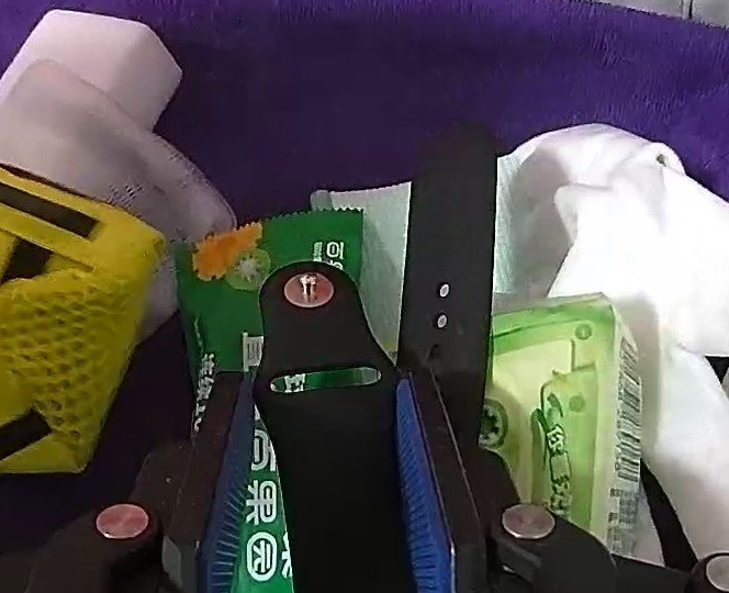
Question: Which is at less depth: the spot at pixel (20, 103) or the spot at pixel (111, 350)?
Answer: the spot at pixel (111, 350)

Question: Which is at less depth: the spot at pixel (48, 146) or the spot at pixel (254, 554)?
Answer: the spot at pixel (254, 554)

Question: Which is at less depth: the spot at pixel (360, 200) or the spot at pixel (167, 541)?
Answer: the spot at pixel (167, 541)

Question: How far away from the viewer does the spot at pixel (221, 562) sit? Measure in cm.
Answer: 8.2 centimeters

Question: What distance separates the spot at pixel (167, 541) from the spot at pixel (360, 200)? Measure in cm.
Answer: 11.4 centimeters

